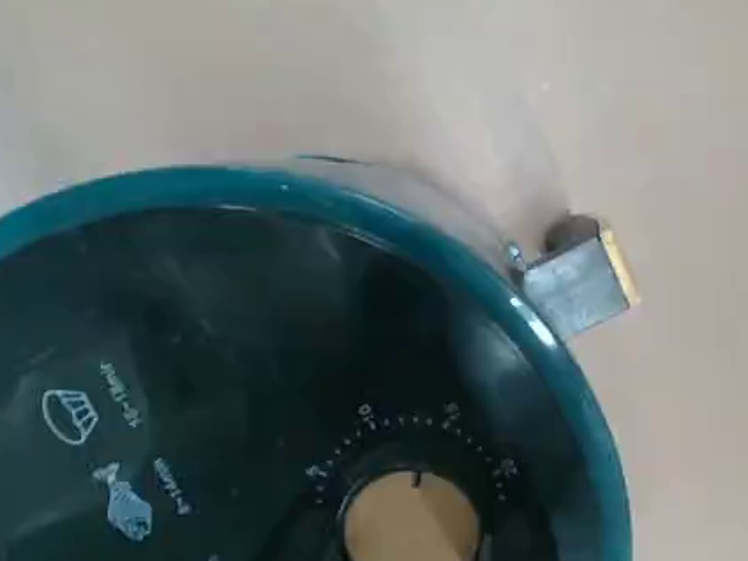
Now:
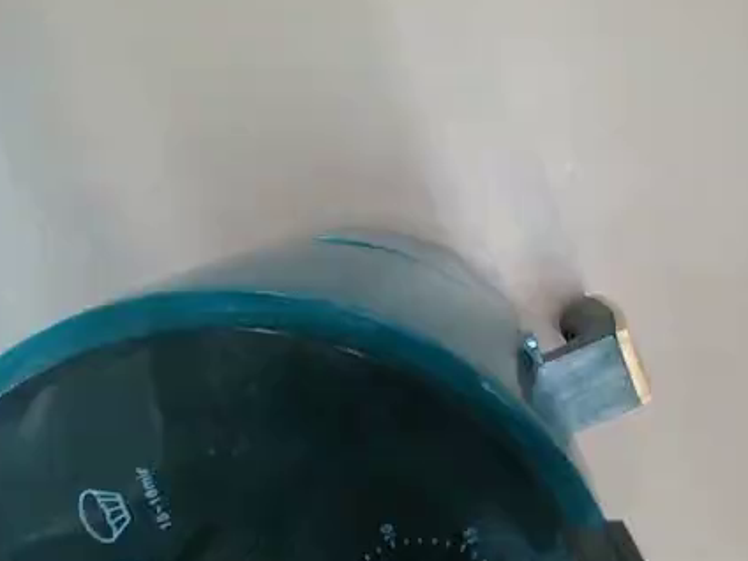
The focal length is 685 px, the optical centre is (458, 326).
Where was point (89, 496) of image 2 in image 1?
[52, 397]
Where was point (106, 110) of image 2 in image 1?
[68, 53]
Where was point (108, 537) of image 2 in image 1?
[76, 438]
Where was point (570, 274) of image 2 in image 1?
[553, 196]
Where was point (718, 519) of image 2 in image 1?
[722, 437]
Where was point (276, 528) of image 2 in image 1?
[250, 416]
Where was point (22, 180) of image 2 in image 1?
out of view
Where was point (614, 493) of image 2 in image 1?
[615, 417]
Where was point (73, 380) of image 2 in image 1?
[25, 272]
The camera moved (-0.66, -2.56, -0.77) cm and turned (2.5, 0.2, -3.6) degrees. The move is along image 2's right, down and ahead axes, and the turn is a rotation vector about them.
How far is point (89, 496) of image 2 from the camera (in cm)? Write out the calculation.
In image 1: (52, 397)
Lens distortion: small
Without the rotation = (52, 397) rotated by (-2.5, -0.2, 3.6) degrees = (42, 402)
Disparity in y = 402 - 496 = -94 px
Pixels from centre = 402 - 326 = 76 px
Depth = (focal length * move down - pixels from centre * move ahead) / disparity = (685 * (-2.56) - 76 * (-0.77)) / (-94) = (-1753.6 - (-58.52)) / (-94) = -1695.08 / (-94) = 18.0 cm
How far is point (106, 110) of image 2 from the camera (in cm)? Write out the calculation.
In image 1: (68, 53)
Lens distortion: small
Without the rotation = (68, 53) rotated by (-2.5, -0.2, 3.6) degrees = (88, 63)
Disparity in y = 63 - 110 = -47 px
Pixels from centre = 63 - 326 = -263 px
Depth = (focal length * move down - pixels from centre * move ahead) / disparity = (685 * (-2.56) - (-263) * (-0.77)) / (-47) = (-1753.6 - 202.51) / (-47) = -1956.11 / (-47) = 41.6 cm
